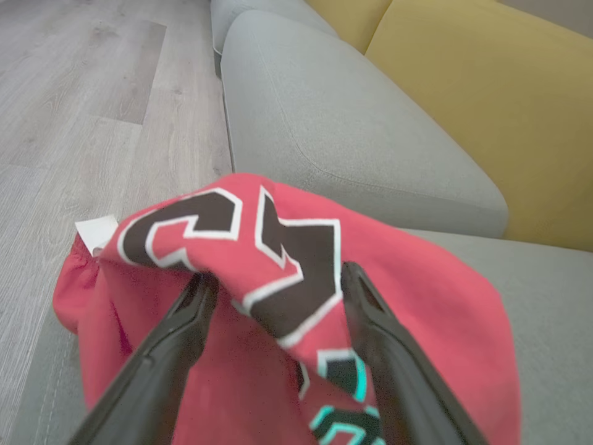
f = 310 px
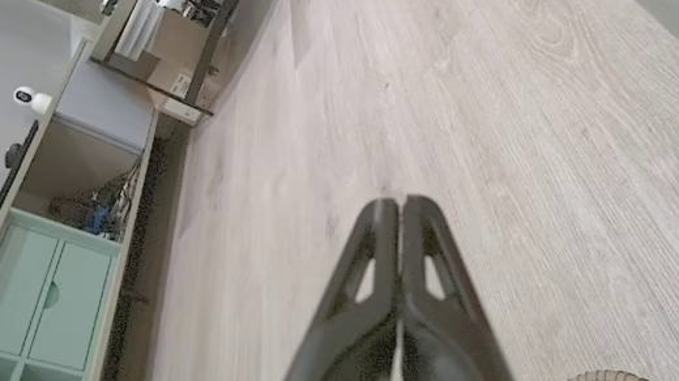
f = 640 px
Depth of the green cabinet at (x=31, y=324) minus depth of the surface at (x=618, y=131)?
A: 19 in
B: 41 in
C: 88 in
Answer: B: 41 in
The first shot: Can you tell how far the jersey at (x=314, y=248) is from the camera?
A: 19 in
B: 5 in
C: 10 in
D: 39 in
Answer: B: 5 in
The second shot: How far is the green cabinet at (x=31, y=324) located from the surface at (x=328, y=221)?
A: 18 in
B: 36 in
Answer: B: 36 in
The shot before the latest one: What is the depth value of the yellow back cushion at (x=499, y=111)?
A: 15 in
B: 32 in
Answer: B: 32 in
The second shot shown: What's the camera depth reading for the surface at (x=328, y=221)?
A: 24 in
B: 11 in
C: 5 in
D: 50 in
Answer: D: 50 in
